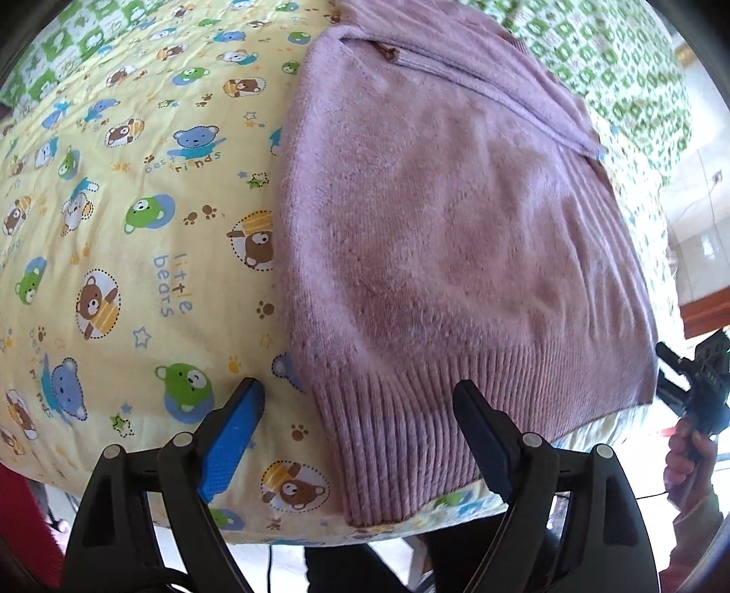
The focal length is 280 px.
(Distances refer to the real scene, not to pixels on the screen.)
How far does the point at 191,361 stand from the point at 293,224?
0.084 m

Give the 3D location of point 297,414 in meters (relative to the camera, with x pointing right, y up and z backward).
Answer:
(-0.029, -0.053, -0.125)

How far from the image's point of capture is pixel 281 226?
136mm

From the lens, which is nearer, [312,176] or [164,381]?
[164,381]

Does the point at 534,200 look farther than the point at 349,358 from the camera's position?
Yes

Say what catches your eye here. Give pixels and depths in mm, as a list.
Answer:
- yellow bear-print blanket (128,237): 117 mm

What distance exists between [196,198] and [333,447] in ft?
0.492

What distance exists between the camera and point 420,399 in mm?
126

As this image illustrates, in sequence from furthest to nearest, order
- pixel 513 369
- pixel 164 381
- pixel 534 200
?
pixel 534 200 > pixel 513 369 > pixel 164 381

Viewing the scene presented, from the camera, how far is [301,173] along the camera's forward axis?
0.150 metres

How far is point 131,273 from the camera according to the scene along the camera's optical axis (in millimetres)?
114

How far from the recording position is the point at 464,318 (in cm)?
14.6

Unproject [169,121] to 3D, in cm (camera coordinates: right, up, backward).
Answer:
(-14.0, 13.3, -14.2)

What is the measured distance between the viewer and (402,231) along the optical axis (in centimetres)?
16.0

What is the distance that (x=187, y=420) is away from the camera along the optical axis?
0.107 m

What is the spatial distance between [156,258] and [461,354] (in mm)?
169

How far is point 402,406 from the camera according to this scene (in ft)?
0.398

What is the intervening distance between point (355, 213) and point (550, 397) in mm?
180
